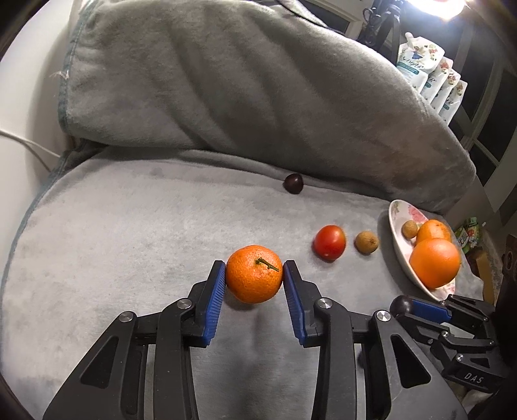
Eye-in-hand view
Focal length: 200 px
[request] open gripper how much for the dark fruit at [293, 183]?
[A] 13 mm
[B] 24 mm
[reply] B
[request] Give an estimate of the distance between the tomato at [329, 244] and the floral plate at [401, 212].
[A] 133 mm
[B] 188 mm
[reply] B
